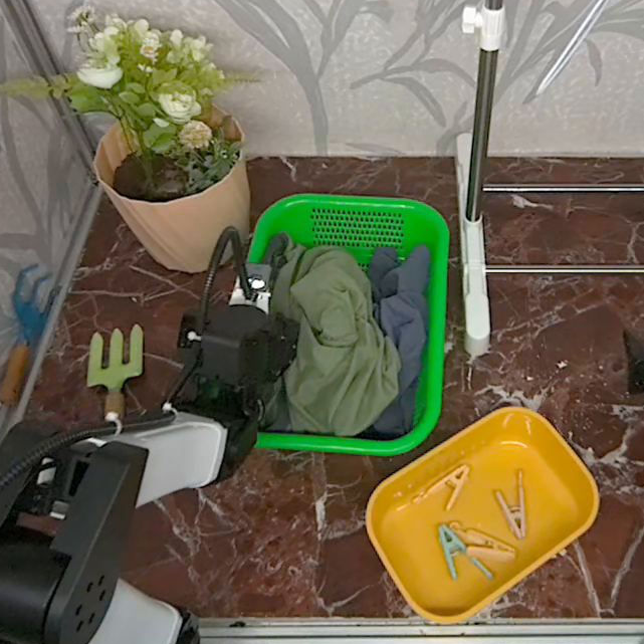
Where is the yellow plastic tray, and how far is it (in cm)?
(484, 503), 86.4 cm
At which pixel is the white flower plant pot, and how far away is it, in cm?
(171, 151), 99.5 cm
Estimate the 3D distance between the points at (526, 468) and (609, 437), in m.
0.118
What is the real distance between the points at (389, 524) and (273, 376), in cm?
21.7
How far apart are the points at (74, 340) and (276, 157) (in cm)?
42.1
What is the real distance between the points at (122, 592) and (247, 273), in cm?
34.3
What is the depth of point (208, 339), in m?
0.715
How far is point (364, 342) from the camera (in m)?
0.870
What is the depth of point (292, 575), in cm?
82.3
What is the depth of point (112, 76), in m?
0.907
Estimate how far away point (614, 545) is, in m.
0.849
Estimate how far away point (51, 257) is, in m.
1.163
